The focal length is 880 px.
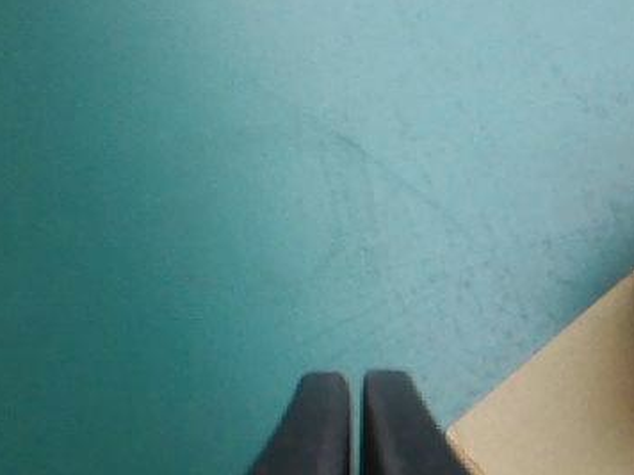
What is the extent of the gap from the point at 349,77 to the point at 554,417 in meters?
0.168

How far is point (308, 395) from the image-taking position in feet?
0.354

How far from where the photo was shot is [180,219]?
0.370m

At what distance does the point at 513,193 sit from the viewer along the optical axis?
1.197ft

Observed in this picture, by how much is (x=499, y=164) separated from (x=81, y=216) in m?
0.177

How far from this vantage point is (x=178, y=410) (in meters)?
0.344

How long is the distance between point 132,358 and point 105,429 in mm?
28

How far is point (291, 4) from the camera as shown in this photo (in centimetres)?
40.3

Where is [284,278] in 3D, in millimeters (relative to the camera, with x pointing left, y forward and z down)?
(13, 359, 17)

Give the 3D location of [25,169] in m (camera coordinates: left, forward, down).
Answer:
(0.124, 0.382, -0.029)

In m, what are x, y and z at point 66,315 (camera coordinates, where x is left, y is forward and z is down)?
(0.100, 0.359, 0.031)

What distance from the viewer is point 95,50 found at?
0.400m

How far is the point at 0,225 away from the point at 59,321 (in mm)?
51

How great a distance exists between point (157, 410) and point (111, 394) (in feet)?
0.064

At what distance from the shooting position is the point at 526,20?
1.287 ft

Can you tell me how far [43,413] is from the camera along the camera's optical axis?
346 millimetres

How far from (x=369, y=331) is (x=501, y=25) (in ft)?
0.504

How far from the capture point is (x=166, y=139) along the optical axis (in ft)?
1.257
